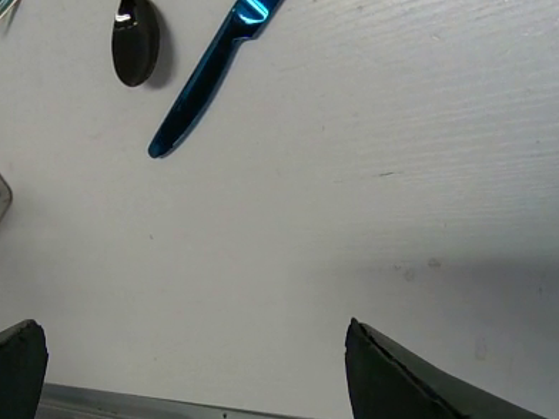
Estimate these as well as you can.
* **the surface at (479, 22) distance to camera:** 26.2 centimetres
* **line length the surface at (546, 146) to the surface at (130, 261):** 27.3 centimetres
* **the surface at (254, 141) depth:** 32.7 centimetres
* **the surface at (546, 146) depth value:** 26.2 centimetres
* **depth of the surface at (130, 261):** 40.1 centimetres
